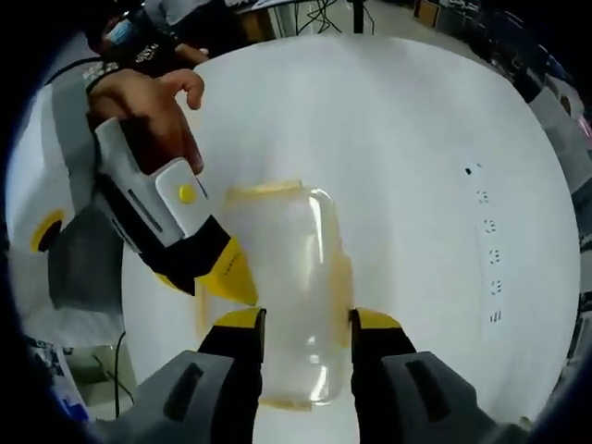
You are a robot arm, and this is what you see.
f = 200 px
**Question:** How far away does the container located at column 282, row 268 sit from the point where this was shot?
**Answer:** Somewhere near 20.6 cm.

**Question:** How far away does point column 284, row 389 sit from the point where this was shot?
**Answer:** Somewhere near 16.7 cm.

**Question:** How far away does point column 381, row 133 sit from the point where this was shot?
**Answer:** Somewhere near 23.4 cm.

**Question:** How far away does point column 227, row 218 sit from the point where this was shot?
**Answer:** Somewhere near 23.2 cm.

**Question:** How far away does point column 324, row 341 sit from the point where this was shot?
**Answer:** Somewhere near 17.9 cm.

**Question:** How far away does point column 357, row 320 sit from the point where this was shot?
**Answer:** Somewhere near 9.2 cm.

